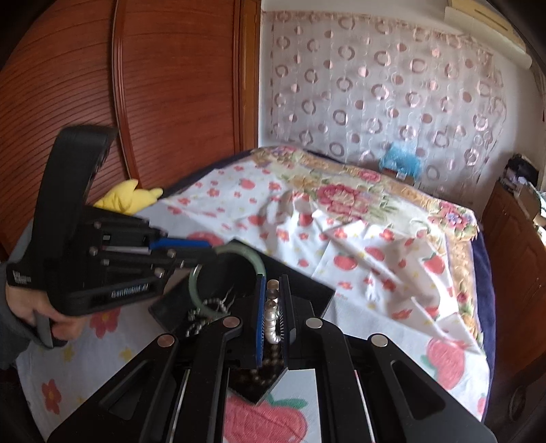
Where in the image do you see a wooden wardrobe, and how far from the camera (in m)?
(154,102), 0.669 m

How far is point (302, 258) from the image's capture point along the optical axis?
2.086 feet

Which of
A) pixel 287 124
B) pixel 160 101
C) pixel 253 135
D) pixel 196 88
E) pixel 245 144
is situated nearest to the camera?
pixel 160 101

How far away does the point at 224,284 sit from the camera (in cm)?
24.1

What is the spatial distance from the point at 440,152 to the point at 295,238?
5.268 feet

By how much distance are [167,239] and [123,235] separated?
1.60 inches

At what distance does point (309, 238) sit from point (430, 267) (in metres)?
0.426

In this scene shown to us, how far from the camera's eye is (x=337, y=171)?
115.5 cm

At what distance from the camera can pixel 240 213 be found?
2.610ft

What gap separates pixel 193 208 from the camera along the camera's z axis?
68.3 centimetres

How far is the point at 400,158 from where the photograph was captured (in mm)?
1494

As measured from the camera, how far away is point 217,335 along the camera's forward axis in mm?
69

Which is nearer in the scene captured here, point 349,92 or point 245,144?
point 245,144

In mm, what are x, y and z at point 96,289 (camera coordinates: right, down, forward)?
(-96, 33, 82)

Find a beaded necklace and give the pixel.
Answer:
[272, 315]

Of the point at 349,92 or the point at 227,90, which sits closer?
the point at 227,90

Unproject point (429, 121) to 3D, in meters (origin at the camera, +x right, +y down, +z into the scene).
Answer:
(1.303, -0.895, 1.196)

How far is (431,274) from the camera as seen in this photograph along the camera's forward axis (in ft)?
1.543

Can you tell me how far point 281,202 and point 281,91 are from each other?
1.540m
